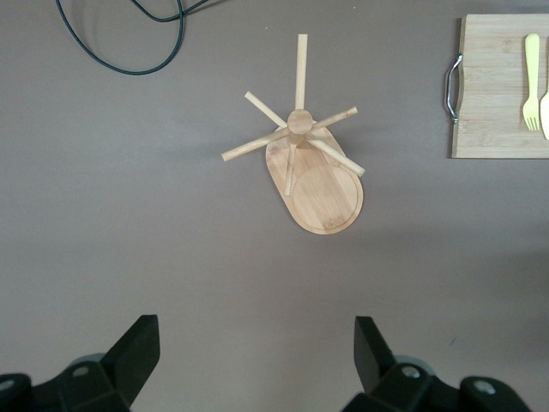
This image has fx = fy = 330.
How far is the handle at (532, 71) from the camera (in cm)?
52.7
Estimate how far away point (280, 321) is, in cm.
65.2
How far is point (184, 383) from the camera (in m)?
0.674
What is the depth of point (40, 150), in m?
0.612
